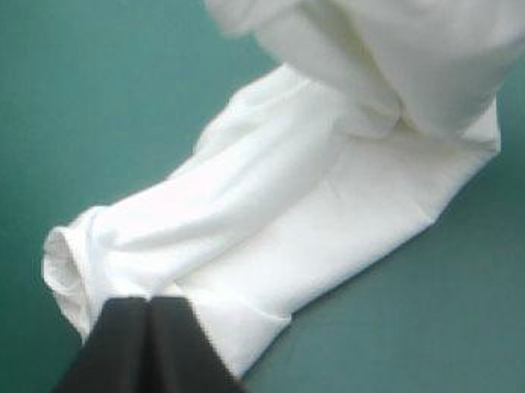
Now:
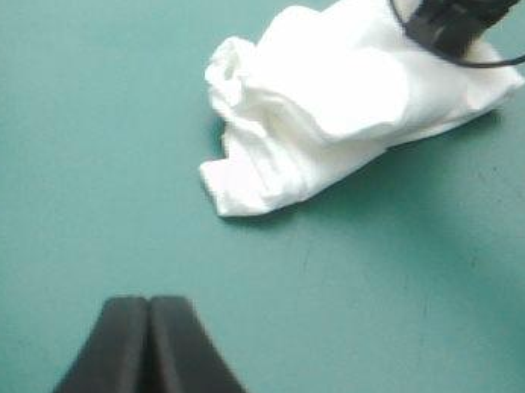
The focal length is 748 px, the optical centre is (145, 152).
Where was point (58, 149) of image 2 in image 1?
[126, 56]
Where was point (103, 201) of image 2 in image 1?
[182, 118]
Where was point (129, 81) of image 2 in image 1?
out of view
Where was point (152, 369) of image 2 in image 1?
on the gripper
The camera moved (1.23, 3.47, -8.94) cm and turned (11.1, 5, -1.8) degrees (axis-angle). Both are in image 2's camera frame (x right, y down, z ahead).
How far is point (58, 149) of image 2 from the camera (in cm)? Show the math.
Match in image 1: (126, 56)
Lens distortion: small
Without the rotation = (126, 56) rotated by (-11.1, -5, 1.8) degrees = (61, 200)
Shift in y = 200 - 149 = 51 px
Pixels from centre = 200 - 152 = 48 px
Depth = (focal length * move down - pixels from centre * move ahead) / shift = (748 * 3.47 - 48 * (-8.94)) / 51 = (2595.56 - (-429.12)) / 51 = 3024.68 / 51 = 59.3 cm
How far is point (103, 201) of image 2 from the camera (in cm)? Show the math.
Match in image 1: (182, 118)
Lens distortion: small
Without the rotation = (182, 118) rotated by (-11.1, -5, 1.8) degrees = (115, 264)
Shift in y = 264 - 201 = 63 px
Pixels from centre = 264 - 152 = 112 px
Depth = (focal length * move down - pixels from centre * move ahead) / shift = (748 * 3.47 - 112 * (-8.94)) / 63 = (2595.56 - (-1001.28)) / 63 = 3596.84 / 63 = 57.1 cm
